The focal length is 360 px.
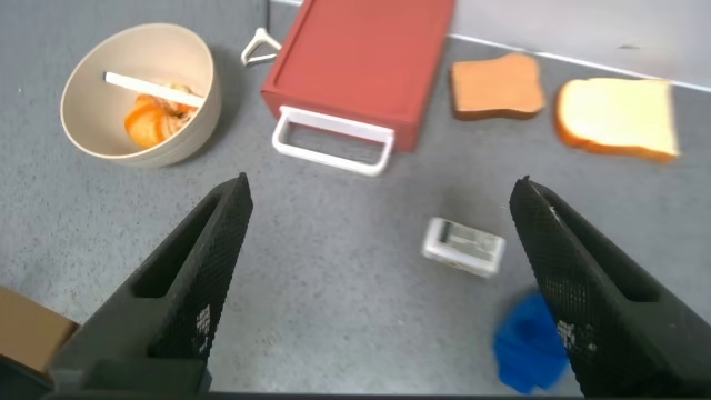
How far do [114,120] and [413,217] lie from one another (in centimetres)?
42.4

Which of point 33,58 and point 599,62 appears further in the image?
point 33,58

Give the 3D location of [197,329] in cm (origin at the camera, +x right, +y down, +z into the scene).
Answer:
(-3.6, 2.9, 8.3)

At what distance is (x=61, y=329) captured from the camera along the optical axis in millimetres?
468

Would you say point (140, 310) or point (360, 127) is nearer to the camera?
point (140, 310)

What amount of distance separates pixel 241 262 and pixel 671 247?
0.50 meters

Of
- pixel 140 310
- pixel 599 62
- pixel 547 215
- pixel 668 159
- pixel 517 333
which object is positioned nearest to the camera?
pixel 140 310

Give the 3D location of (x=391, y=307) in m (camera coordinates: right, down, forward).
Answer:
(0.045, 0.119, 0.416)

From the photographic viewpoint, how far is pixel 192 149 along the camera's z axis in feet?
1.50

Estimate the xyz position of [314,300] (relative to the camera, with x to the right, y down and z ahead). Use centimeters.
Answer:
(-4.5, 11.4, 42.8)

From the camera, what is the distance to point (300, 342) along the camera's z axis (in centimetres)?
41.4

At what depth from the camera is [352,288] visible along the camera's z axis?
1.403ft

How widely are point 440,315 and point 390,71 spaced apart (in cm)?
29.2

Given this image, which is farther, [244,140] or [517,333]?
[244,140]

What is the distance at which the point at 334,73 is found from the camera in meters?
0.44

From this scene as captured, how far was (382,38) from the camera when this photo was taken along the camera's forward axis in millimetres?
454

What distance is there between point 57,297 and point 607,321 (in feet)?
1.94

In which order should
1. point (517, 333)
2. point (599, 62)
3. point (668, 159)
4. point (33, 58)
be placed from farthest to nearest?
1. point (33, 58)
2. point (599, 62)
3. point (668, 159)
4. point (517, 333)

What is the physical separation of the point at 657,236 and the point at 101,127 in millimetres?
699

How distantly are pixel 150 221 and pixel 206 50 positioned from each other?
0.24 meters

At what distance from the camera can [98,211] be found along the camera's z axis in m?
0.50

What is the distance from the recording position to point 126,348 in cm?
6.4

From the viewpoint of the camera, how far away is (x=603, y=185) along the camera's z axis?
43.6cm
